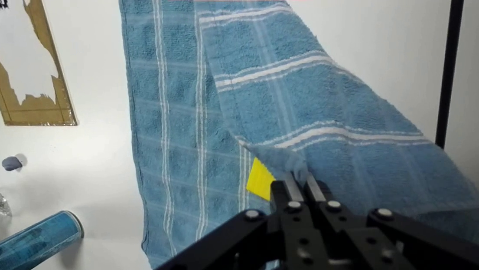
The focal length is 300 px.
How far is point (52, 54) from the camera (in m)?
0.44
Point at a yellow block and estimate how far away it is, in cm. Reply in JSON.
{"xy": [259, 179], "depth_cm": 28.5}
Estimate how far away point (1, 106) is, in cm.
54.9
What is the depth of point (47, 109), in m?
0.49
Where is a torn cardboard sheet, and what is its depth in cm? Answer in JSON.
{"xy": [39, 113], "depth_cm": 50.1}
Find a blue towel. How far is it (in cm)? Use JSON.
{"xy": [161, 108], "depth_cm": 37.9}
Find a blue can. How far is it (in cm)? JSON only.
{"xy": [27, 252], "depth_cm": 48.3}
